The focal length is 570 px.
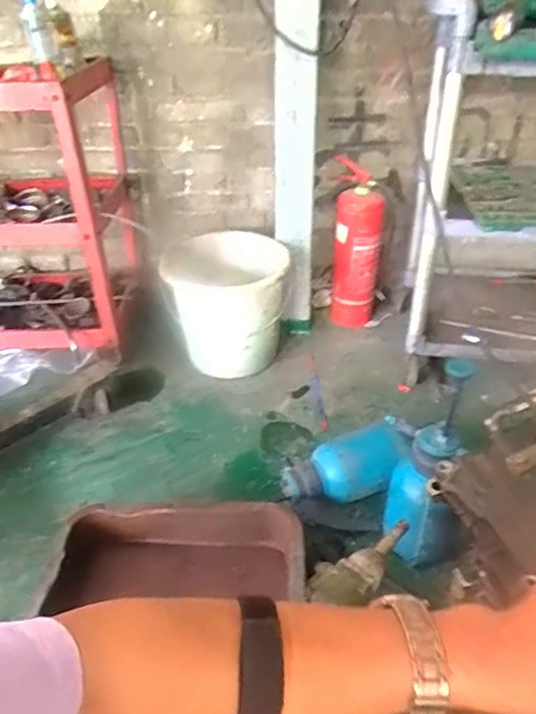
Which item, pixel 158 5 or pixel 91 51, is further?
pixel 158 5

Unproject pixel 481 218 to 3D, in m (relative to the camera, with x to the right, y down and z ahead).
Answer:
(0.459, -0.297, 1.216)

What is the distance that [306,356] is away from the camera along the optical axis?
1608 millimetres

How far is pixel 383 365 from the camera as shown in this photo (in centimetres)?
147.3

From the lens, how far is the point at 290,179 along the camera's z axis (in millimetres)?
1420

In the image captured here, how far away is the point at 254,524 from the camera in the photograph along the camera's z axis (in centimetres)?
103.7

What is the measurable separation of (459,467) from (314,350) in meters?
1.095

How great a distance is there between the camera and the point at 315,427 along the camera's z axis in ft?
4.604

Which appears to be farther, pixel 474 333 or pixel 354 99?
pixel 354 99

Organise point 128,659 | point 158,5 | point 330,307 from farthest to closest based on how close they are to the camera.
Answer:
point 330,307 > point 158,5 > point 128,659

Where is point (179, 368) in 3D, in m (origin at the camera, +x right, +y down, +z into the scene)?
(-0.240, 0.030, 1.531)

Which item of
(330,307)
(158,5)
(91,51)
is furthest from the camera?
(330,307)

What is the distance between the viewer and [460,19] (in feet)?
3.347

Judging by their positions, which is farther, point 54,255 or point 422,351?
point 54,255

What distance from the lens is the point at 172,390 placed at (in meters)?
1.493

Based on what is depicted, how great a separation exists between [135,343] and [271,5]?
2.961 ft

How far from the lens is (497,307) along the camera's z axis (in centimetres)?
157.1

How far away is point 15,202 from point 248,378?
2.340 ft

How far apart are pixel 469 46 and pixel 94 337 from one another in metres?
1.059

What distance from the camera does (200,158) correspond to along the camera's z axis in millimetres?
1559

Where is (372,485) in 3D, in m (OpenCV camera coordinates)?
(0.205, 0.252, 1.114)

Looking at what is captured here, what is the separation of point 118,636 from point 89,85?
4.254 ft

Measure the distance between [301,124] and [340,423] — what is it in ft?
2.343
